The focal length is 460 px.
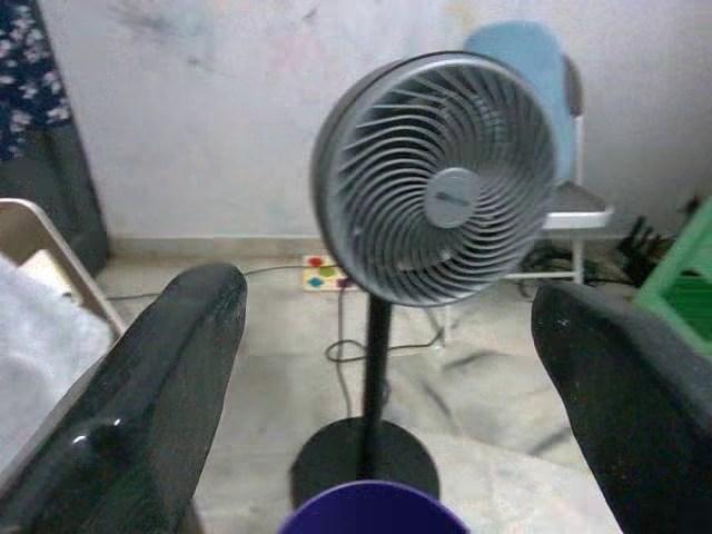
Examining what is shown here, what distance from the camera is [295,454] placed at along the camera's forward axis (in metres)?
0.935

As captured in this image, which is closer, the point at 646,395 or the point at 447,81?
the point at 646,395

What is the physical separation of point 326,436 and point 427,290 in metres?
0.572

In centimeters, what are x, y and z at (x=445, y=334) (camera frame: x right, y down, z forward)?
(22.3, 17.5, 123.9)

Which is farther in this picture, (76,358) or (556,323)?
(76,358)

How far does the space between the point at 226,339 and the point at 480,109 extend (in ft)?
1.343

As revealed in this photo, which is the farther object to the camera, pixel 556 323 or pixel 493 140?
pixel 493 140

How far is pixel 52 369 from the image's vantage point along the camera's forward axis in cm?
23.7

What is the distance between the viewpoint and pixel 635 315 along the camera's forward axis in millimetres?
76

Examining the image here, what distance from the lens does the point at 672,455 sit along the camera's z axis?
2.39 inches

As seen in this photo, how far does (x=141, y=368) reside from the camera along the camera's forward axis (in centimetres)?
6.0

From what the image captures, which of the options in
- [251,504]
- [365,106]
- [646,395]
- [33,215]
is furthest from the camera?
[251,504]

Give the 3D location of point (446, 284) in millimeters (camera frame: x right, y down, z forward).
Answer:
(92, 16, 505)

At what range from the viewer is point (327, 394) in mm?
1067

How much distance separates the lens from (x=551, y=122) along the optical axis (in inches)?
18.01

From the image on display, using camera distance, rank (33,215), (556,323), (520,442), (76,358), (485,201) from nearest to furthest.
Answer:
(556,323) < (76,358) < (33,215) < (485,201) < (520,442)

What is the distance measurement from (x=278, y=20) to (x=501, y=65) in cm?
94.3

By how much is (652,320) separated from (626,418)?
1.7 cm

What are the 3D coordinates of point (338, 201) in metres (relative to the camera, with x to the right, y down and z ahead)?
(-0.023, -0.064, 0.428)

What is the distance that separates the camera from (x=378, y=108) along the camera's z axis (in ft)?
1.318

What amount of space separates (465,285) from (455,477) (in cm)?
59.1

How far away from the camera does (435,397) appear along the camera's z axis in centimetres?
109.5

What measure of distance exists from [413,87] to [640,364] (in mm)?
381
